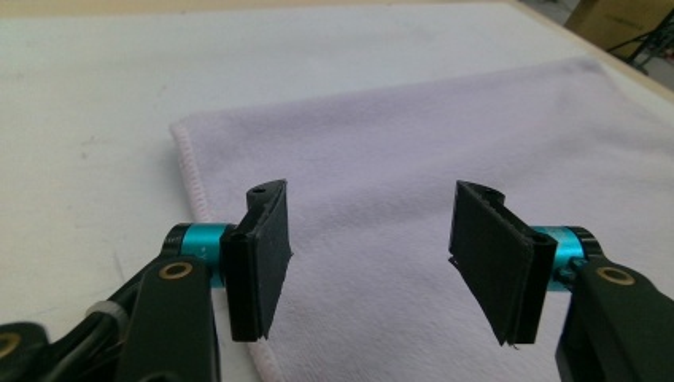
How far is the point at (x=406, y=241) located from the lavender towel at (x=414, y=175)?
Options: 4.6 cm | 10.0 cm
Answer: 4.6 cm
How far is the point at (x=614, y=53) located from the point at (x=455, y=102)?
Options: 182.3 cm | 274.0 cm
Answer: 274.0 cm
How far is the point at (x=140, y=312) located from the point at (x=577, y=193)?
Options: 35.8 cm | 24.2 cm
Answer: 24.2 cm
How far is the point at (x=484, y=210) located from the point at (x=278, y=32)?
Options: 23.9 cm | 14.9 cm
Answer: 23.9 cm
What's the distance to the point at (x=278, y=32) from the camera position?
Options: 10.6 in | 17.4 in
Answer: 10.6 in
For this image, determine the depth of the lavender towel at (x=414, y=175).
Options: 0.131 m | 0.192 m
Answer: 0.192 m
